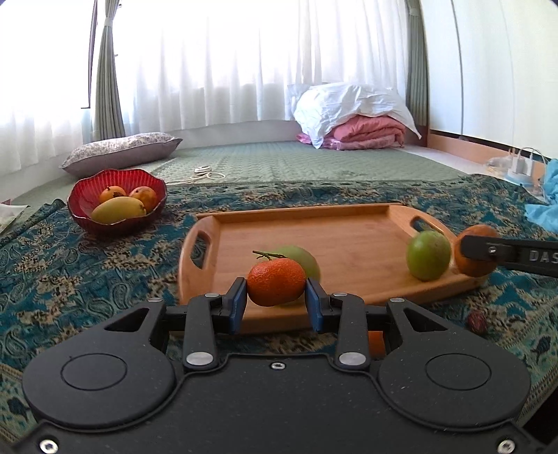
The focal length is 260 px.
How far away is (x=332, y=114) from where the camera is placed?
1339 mm

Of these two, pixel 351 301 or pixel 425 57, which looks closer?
pixel 351 301

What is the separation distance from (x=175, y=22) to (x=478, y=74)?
1.894m

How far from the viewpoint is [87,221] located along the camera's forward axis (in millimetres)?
367

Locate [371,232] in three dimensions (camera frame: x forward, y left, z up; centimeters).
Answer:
(39.3, -14.8, -1.9)

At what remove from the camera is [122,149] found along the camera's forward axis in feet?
3.639

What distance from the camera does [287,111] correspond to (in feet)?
5.263

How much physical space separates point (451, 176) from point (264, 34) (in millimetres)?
1411

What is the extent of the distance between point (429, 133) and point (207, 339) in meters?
1.978

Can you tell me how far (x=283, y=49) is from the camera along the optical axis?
4.752 feet

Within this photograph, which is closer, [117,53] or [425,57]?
[117,53]

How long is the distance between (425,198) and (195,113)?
1.488 meters

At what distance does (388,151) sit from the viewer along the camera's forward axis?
4.411 ft

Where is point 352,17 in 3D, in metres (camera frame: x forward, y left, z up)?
(1.389, -0.530, 1.453)

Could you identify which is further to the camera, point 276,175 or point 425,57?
point 425,57

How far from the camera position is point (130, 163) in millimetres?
1164

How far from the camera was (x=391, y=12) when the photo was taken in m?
1.353

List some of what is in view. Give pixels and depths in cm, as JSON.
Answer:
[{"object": "mandarin", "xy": [276, 282], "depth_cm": 14.3}, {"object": "wooden tray", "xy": [335, 241], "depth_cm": 37.0}, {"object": "patterned cloth", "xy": [87, 276], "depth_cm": 29.4}, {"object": "red bowl", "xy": [115, 196], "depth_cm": 44.7}]
